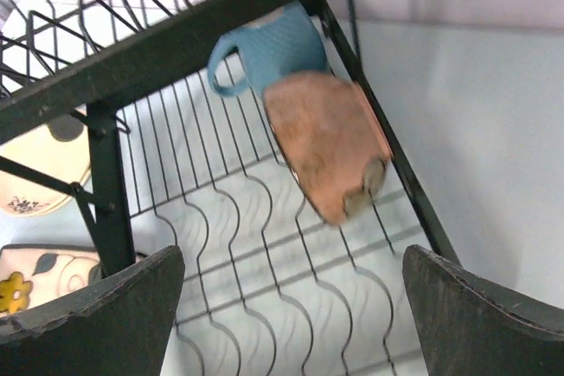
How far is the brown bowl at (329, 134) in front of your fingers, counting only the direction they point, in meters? Close to 0.116 meters.
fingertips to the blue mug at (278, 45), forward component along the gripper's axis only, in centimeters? Looks like 24.8 centimeters.
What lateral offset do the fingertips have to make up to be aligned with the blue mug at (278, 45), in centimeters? Roughly 1.3 centimeters to the left.
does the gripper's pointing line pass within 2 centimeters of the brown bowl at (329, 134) No.
